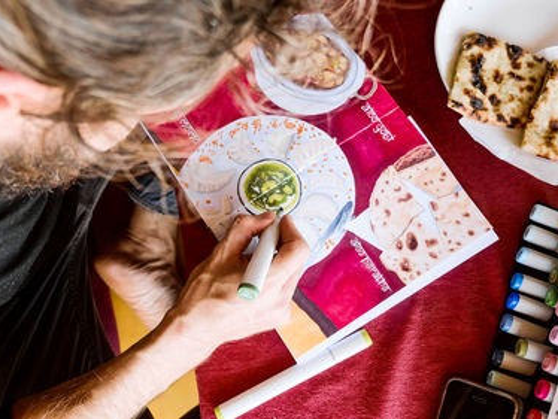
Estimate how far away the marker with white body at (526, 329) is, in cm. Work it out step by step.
Opposite edges: (500, 321), (547, 336)
Real size ≈ 6.2 cm
Apparent size = √((547 − 500)² + (336 − 321)²) = 49 px
Focal length ≈ 600 px
Distance = focal length × real size / apparent size = 600 × 6.2 / 49 = 75.9 cm
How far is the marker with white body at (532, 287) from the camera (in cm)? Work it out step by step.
Opposite edges: (511, 278), (548, 292)
Real size ≈ 4.9 cm
Apparent size = √((548 − 511)² + (292 − 278)²) = 40 px
Distance = focal length × real size / apparent size = 600 × 4.9 / 40 = 73.5 cm
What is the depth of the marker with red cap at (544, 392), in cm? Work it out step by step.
Opposite edges: (547, 380), (540, 400)
Real size ≈ 2.4 cm
Apparent size = √((547 − 540)² + (400 − 380)²) = 21 px
Distance = focal length × real size / apparent size = 600 × 2.4 / 21 = 68.6 cm
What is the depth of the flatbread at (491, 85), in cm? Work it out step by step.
Opposite edges: (454, 66), (538, 95)
Real size ≈ 11.2 cm
Apparent size = √((538 − 454)² + (95 − 66)²) = 89 px
Distance = focal length × real size / apparent size = 600 × 11.2 / 89 = 75.5 cm
